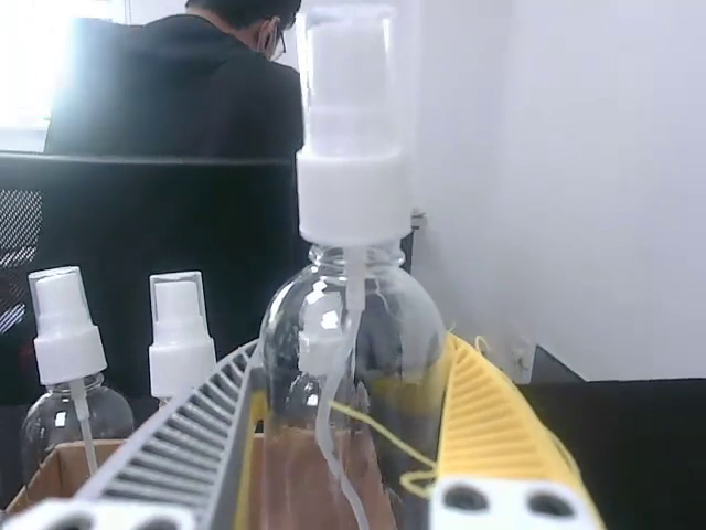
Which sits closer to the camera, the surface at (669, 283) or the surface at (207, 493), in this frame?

From the camera's viewpoint, the closer of the surface at (669, 283) and the surface at (207, 493) is the surface at (207, 493).

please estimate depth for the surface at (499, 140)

From the viewpoint of this photo, the surface at (499, 140) is 145.5 cm away.

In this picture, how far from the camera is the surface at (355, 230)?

The distance between the lens and the surface at (355, 230) is 10.3 cm.

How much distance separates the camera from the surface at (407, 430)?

Relative to the camera, the surface at (407, 430) sits at a depth of 11.0 cm.

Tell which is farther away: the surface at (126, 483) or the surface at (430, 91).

As for the surface at (126, 483) and the surface at (430, 91), the farther away is the surface at (430, 91).

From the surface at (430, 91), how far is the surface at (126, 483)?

The estimated distance from the surface at (126, 483) to the surface at (430, 91) is 173.5 cm.

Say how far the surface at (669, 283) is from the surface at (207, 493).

The distance of the surface at (669, 283) from the surface at (207, 493) is about 100.2 cm.

